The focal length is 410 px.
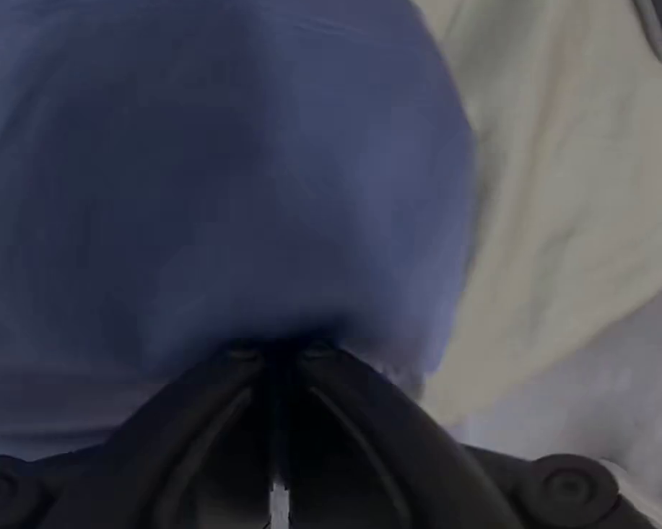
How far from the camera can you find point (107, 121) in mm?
107

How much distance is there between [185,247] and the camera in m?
0.11

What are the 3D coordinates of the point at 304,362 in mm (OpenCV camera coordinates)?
(-5, 22, 89)

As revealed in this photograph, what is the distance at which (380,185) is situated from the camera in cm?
11.1

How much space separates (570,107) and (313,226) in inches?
3.96

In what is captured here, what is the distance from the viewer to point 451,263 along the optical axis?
116mm

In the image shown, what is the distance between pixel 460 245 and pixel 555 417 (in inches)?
3.21

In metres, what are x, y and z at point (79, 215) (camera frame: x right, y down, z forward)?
(-0.074, -0.011, 0.107)

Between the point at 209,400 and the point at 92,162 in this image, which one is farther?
the point at 92,162

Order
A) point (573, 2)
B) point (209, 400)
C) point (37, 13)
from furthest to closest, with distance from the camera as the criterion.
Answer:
point (573, 2), point (37, 13), point (209, 400)

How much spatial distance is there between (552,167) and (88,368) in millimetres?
157

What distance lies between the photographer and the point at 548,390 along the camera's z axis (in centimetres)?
13.2

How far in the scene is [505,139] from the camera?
0.12 m

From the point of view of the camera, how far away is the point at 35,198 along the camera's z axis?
0.11m

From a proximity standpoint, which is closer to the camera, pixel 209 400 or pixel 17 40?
pixel 209 400

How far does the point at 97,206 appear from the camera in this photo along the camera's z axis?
10.7cm

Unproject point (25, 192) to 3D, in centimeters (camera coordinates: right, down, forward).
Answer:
(-9.7, -1.8, 10.6)

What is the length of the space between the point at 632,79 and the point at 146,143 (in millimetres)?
183

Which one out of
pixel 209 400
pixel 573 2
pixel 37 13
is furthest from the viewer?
pixel 573 2

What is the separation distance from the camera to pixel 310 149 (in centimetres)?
10.8

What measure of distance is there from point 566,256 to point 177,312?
4.74 inches

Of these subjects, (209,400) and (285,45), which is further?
(285,45)

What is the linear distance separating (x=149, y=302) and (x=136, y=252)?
0.048 feet
